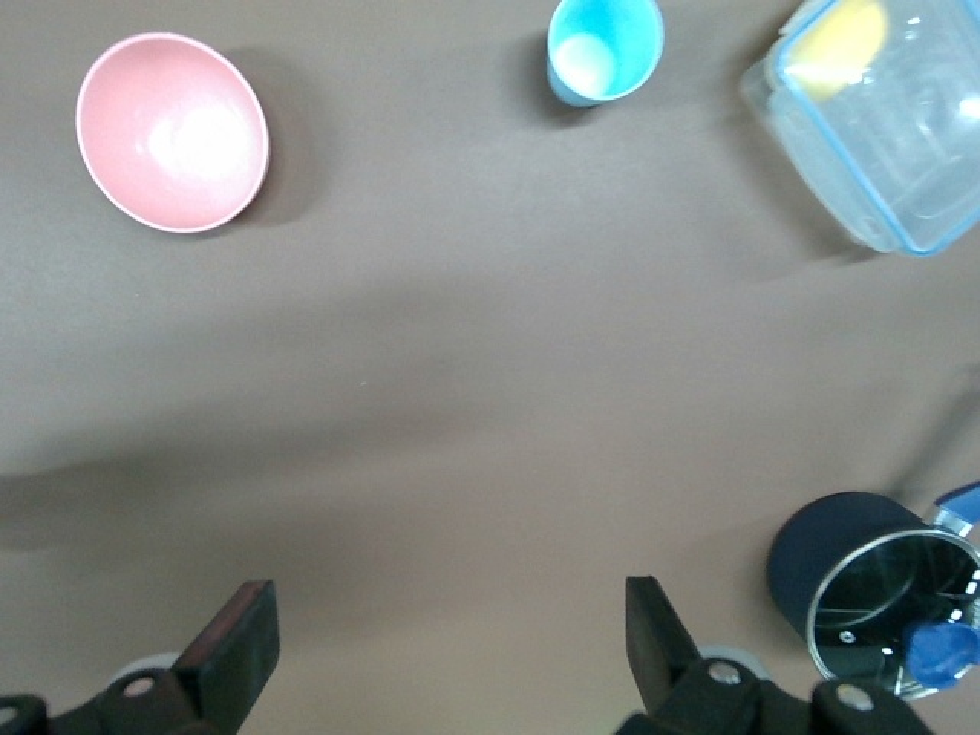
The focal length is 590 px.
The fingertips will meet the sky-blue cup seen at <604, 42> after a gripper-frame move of 10.0 centimeters right, 28.0 centimeters up and 33.1 centimeters forward.
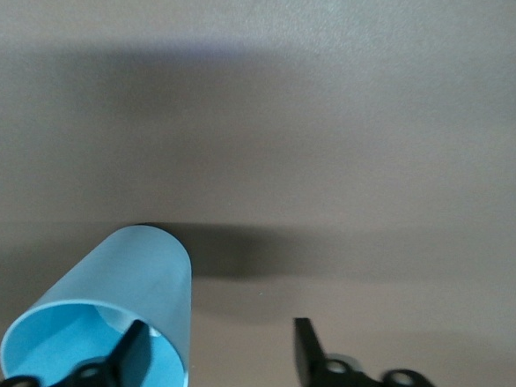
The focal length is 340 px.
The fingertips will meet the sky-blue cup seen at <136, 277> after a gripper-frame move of 3.8 centimeters left, 2.9 centimeters up and 0.8 centimeters back.
